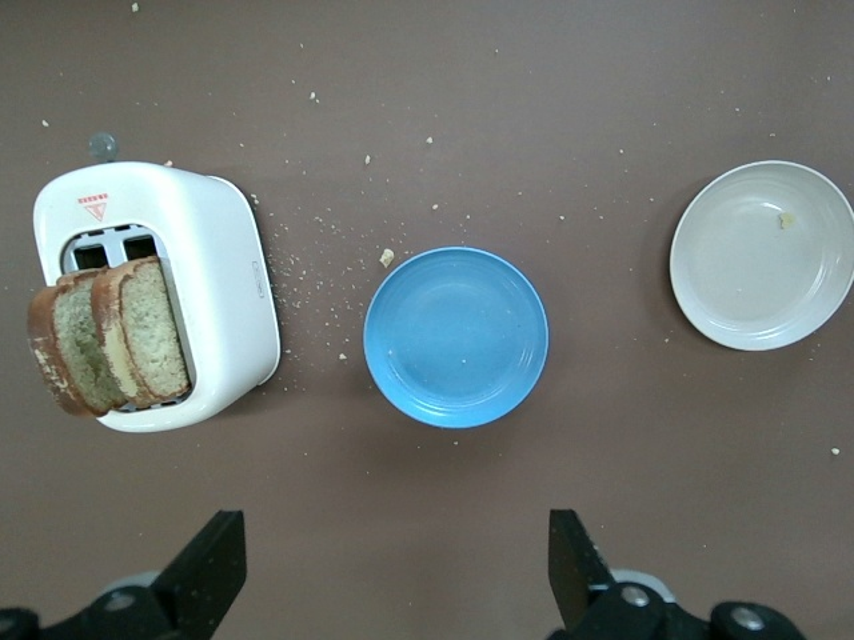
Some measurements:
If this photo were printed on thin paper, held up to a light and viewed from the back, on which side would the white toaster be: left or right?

Right

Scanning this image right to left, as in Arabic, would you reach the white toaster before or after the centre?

After

